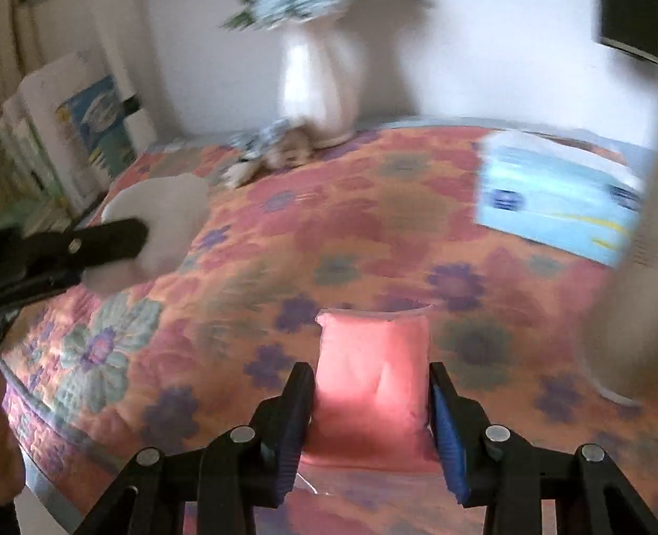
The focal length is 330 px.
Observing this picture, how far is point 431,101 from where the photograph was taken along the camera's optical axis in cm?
42.1

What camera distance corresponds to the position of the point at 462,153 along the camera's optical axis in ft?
1.01

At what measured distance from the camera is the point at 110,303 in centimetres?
24.9

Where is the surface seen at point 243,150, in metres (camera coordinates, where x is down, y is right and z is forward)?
(-0.132, -0.099, 0.347)

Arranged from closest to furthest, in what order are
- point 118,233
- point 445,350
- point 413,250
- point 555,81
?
point 118,233 → point 445,350 → point 413,250 → point 555,81

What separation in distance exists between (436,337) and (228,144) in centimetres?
42.3

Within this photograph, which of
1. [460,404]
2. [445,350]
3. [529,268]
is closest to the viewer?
[460,404]

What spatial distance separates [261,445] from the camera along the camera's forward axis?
0.07 m

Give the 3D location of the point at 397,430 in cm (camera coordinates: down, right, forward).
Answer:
(4.8, 2.0, 8.7)

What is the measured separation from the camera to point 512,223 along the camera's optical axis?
203 millimetres

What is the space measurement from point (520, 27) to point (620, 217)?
34.0cm

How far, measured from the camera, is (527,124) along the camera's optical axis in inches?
14.25

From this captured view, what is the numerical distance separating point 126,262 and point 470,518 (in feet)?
0.64

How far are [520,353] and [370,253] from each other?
0.393ft

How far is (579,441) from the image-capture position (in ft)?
0.34

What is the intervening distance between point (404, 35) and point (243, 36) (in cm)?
24.6

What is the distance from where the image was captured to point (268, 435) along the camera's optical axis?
73 mm

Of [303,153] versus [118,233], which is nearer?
[118,233]

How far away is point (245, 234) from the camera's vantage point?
274 millimetres

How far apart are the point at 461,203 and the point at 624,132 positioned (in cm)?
40.4

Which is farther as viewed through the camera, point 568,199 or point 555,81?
point 555,81

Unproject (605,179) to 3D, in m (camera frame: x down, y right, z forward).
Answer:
(-0.062, 0.179, 0.152)
